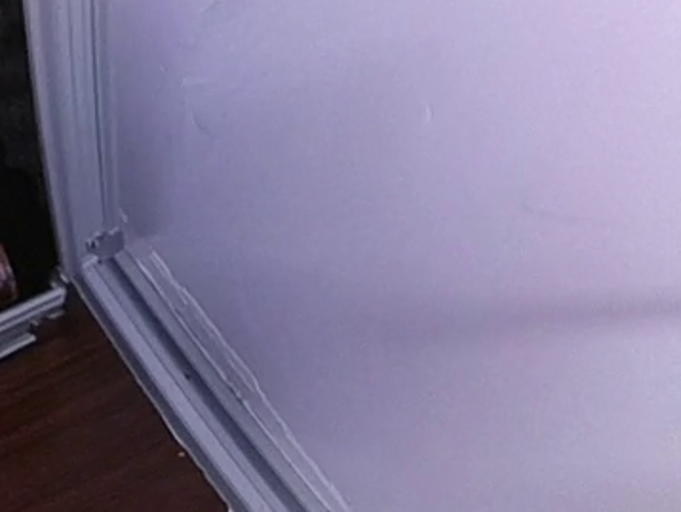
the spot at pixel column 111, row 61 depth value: 20 centimetres
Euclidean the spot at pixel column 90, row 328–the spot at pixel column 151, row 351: 3 centimetres
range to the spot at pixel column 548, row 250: 19 centimetres
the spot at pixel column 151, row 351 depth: 29 centimetres
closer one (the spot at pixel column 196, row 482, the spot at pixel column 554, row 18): The spot at pixel column 554, row 18
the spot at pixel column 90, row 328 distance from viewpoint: 29 centimetres
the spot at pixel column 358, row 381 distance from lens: 26 centimetres
